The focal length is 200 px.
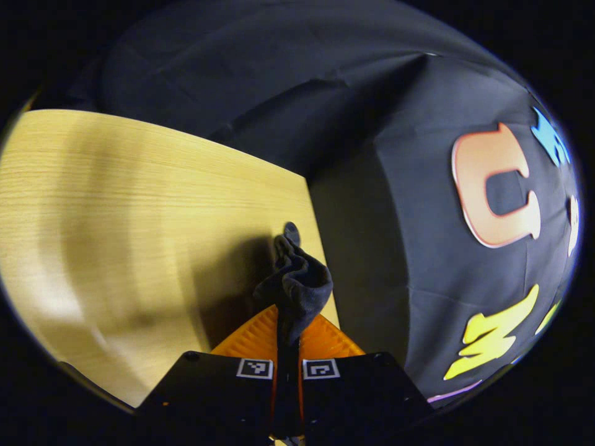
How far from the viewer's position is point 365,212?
377 mm

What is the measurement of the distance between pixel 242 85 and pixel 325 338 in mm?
517

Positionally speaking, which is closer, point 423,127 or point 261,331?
point 261,331

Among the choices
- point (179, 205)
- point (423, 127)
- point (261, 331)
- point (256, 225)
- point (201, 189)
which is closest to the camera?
point (261, 331)

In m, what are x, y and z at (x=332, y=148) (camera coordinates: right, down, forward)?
(0.081, -0.196, 0.423)

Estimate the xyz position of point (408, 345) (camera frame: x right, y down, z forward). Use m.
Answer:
(0.246, 0.304, 0.305)

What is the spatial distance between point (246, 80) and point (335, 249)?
48.9 cm

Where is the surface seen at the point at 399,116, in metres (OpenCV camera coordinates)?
(0.217, -0.256, 0.323)

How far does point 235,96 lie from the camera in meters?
0.363

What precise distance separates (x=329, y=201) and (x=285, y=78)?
1.137ft

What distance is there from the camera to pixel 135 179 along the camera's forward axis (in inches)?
4.55

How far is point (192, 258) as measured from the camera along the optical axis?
151 millimetres

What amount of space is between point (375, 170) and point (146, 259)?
1.271ft

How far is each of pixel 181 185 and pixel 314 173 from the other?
0.352 metres

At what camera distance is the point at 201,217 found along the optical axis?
0.570 feet

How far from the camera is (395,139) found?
0.333 metres

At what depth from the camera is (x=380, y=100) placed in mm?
340

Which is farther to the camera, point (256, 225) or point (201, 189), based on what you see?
point (256, 225)

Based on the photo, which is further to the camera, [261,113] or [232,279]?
[261,113]

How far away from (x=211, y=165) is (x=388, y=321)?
0.447m

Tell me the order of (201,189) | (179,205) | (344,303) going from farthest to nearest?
1. (344,303)
2. (201,189)
3. (179,205)

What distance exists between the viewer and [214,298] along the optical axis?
0.157 metres

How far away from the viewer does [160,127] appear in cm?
14.1
